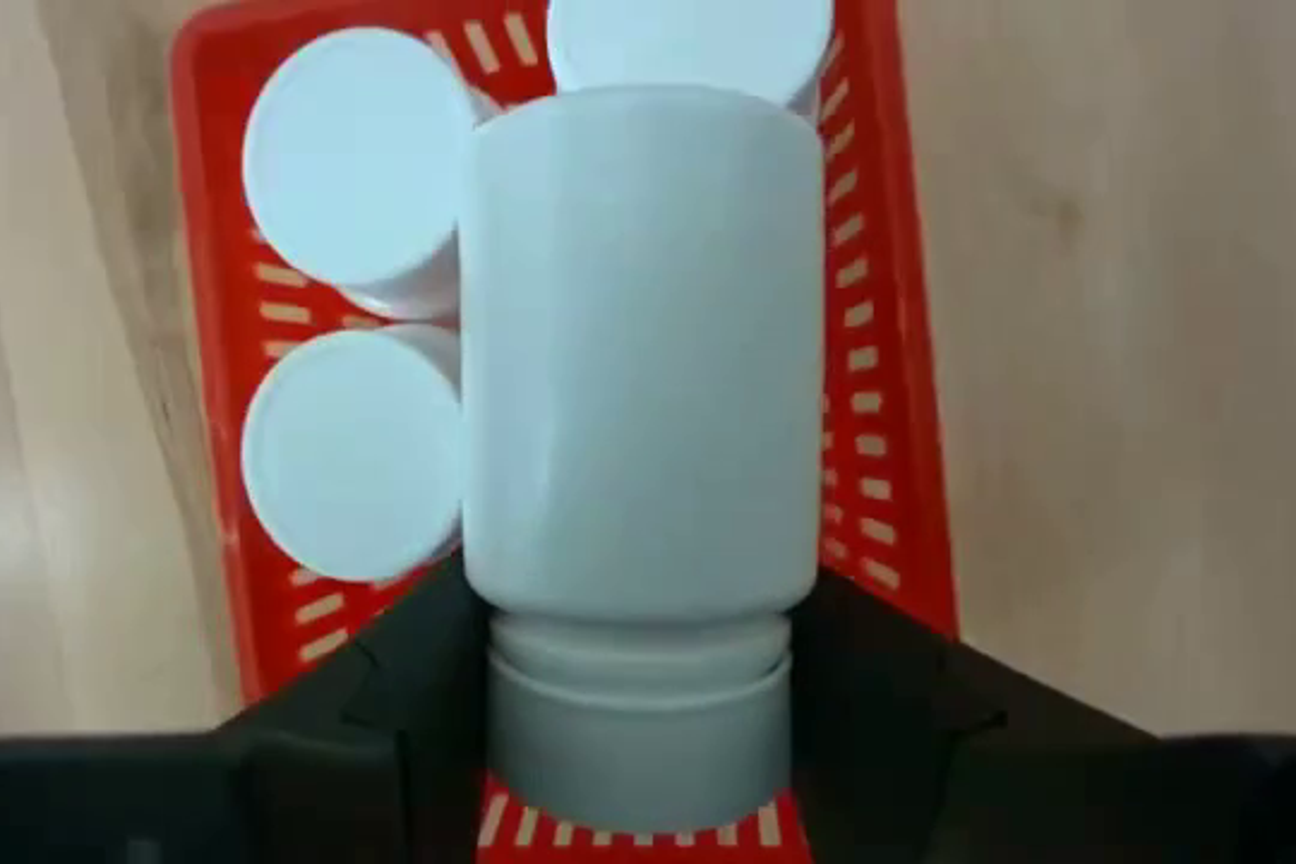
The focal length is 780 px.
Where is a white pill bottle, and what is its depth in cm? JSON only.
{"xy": [639, 231], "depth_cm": 8.1}
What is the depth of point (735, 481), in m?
0.085
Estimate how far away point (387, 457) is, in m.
0.118
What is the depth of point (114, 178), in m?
0.216
